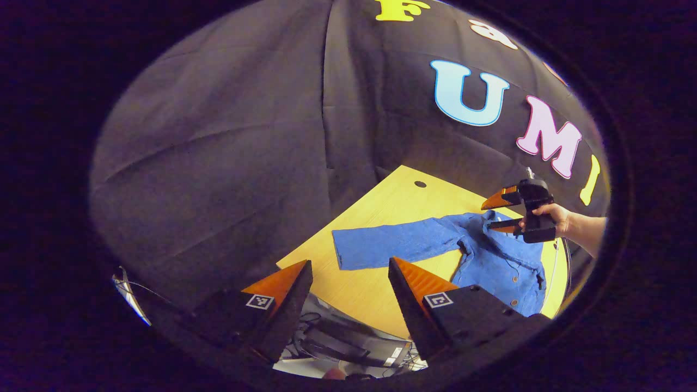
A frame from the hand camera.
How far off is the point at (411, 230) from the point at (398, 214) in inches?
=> 2.8 inches
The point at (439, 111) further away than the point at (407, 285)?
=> yes
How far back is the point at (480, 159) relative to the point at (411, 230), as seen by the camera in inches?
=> 4.1 inches
